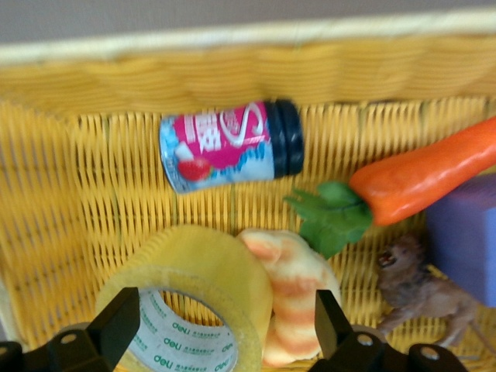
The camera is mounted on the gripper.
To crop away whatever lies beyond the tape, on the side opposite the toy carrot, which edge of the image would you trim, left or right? left
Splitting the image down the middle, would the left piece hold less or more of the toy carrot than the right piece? less
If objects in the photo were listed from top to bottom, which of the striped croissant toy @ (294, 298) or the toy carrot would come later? the striped croissant toy
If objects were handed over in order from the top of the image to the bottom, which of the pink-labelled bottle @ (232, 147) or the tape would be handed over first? the pink-labelled bottle
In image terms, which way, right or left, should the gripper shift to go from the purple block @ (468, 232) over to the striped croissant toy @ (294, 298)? left
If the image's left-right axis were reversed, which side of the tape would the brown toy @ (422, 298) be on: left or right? left
